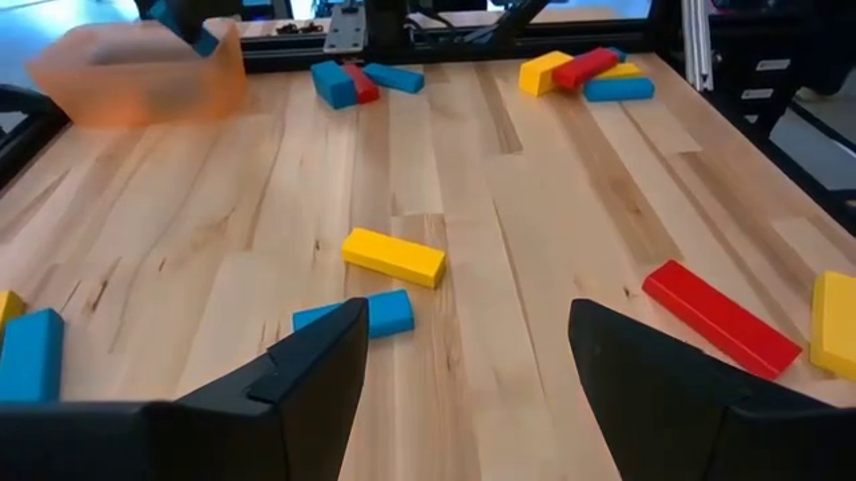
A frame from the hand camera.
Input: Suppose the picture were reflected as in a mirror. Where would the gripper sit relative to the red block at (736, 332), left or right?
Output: right
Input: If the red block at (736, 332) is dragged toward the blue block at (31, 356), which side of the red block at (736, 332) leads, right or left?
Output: left
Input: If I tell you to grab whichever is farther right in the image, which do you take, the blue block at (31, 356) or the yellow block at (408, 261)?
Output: the yellow block
